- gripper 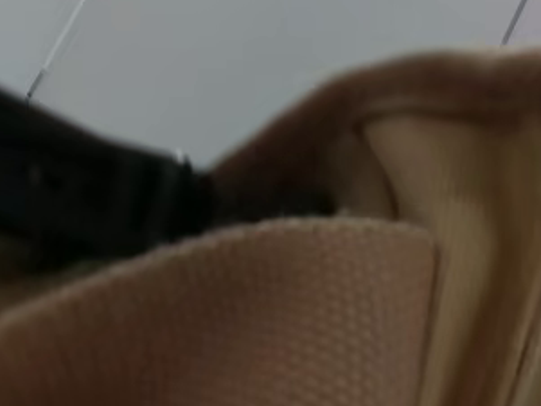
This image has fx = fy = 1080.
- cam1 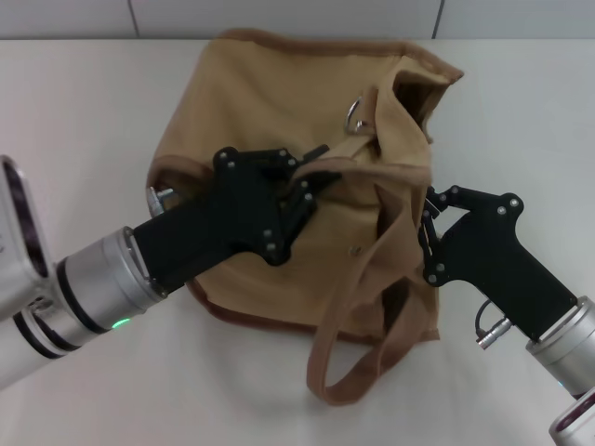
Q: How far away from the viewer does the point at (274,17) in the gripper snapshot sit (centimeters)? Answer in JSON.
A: {"result_cm": 75.2}
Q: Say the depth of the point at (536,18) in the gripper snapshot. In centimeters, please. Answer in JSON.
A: {"result_cm": 65.7}
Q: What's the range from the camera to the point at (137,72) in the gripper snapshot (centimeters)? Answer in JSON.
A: {"result_cm": 81.0}
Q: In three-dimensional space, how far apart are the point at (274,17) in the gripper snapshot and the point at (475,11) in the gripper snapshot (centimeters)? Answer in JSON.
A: {"result_cm": 14.8}
